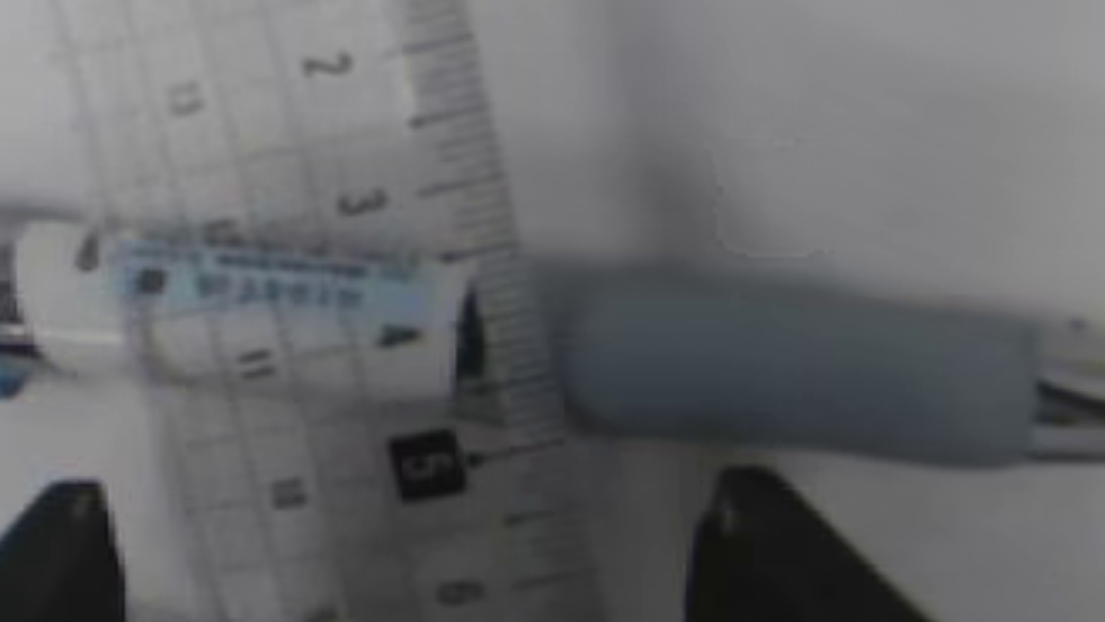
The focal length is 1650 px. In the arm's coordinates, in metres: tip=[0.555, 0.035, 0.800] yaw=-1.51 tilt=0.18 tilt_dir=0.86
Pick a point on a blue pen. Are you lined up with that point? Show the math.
Blue pen: pixel (268, 326)
Spot straight below the gripper: (401, 490)
Gap right in the picture: about -0.010 m
Gap up in the picture: about 0.015 m
Picture right, in the arm's axes = (cos(yaw), sin(yaw)) = (cos(-1.51), sin(-1.51)) = (0.061, -0.998)
Picture up, in the arm's axes = (-sin(yaw), cos(yaw)) = (0.998, 0.061)
Move = gap right * picture right + gap up * picture up = -0.010 * (0.061, -0.998) + 0.015 * (0.998, 0.061) = (0.014, 0.011) m
Target = tip + move = (0.555, 0.035) + (0.014, 0.011) = (0.569, 0.046) m
Length of the move = sqrt(0.014^2 + 0.011^2) = 0.018 m
Lined up (within 0.02 m)? 0.018 < 0.02, so yes
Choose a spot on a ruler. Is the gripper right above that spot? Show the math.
Ruler: pixel (332, 339)
Spot straight below the gripper: (401, 490)
Gap right in the picture: about -0.005 m
Gap up in the picture: about 0.013 m
Picture right, in the arm's axes = (cos(yaw), sin(yaw)) = (cos(-1.51), sin(-1.51)) = (0.061, -0.998)
Picture up, in the arm's axes = (-sin(yaw), cos(yaw)) = (0.998, 0.061)
Move = gap right * picture right + gap up * picture up = -0.005 * (0.061, -0.998) + 0.013 * (0.998, 0.061) = (0.013, 0.006) m
Target = tip + move = (0.555, 0.035) + (0.013, 0.006) = (0.568, 0.041) m
Length of the move = sqrt(0.013^2 + 0.006^2) = 0.014 m
Lined up (within 0.02 m)? 0.014 < 0.02, so yes
